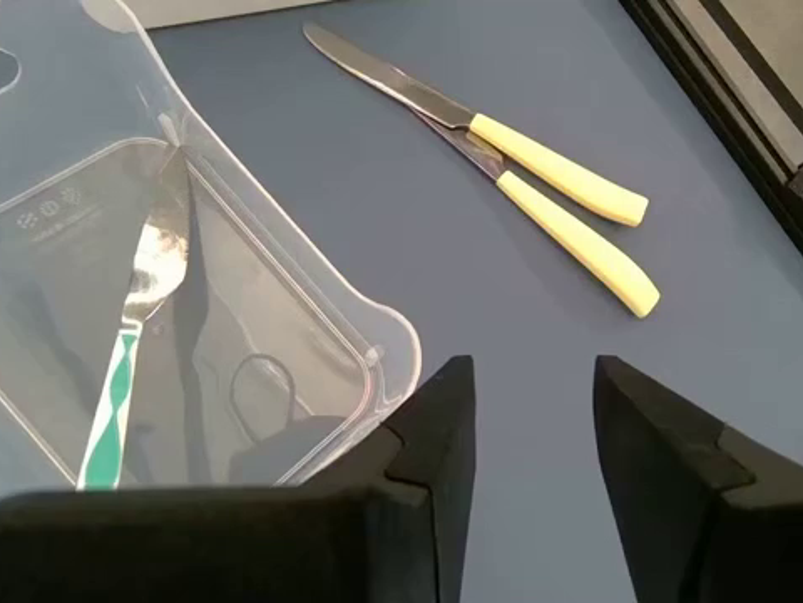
[request] Bucketing x into two bins where bin 0 is the right half, which does the matching pale yellow handle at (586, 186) fall in, column 0 or column 1?
[reply] Column 0
[request] To spot the matching pale yellow handle near the end of an edge-to-edge sweep of the photo, should the sweep begin at the right or left edge?
[reply] Left
